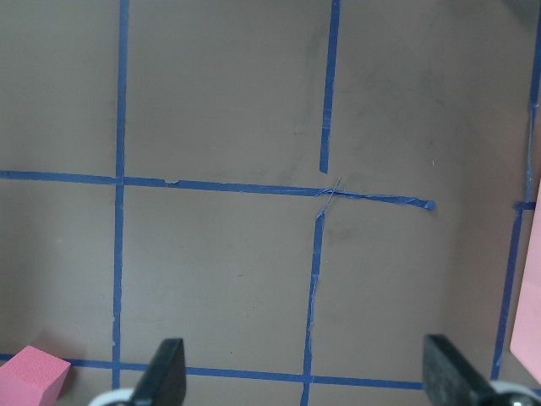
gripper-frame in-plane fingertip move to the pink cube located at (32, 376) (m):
0.289 to the left, 0.169 down
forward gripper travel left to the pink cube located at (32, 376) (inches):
10.5
